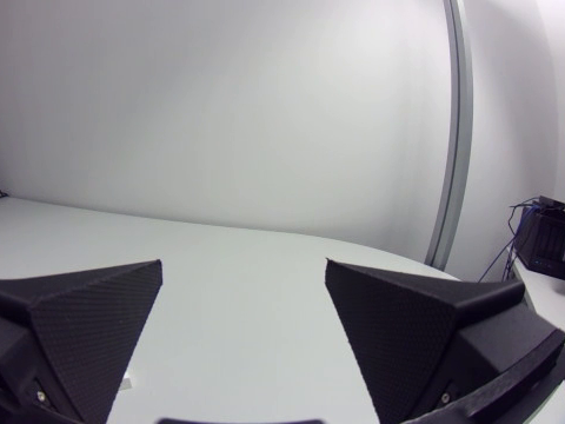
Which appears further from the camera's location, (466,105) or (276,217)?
(276,217)

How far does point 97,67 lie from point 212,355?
86.7 cm

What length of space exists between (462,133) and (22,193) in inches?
57.94

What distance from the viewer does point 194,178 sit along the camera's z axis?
751 mm

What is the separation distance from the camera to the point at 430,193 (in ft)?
2.851

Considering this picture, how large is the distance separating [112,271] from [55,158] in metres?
0.945

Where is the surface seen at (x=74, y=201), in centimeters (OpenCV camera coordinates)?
(-70.0, -2.5, 71.1)

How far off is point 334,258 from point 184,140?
52.5cm

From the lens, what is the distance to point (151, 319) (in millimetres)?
321

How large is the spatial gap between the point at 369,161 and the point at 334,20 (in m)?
0.464

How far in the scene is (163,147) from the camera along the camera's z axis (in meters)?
0.713

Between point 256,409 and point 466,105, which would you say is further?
point 466,105

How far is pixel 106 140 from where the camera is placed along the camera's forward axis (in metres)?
0.679

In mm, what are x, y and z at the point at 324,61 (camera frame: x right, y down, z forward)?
(137, -443, 706)

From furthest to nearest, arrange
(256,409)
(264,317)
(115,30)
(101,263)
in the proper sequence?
(115,30) > (101,263) > (264,317) > (256,409)

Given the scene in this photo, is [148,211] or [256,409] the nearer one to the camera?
[256,409]

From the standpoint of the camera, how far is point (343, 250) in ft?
2.331

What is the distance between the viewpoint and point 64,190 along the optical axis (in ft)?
2.278

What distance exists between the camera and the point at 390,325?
0.235 ft

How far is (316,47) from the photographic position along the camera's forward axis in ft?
2.266

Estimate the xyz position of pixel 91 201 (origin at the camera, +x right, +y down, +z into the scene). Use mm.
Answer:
(-626, -26, 721)

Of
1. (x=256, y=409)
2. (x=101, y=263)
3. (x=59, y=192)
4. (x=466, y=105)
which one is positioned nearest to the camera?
(x=256, y=409)

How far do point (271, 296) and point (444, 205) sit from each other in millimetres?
520
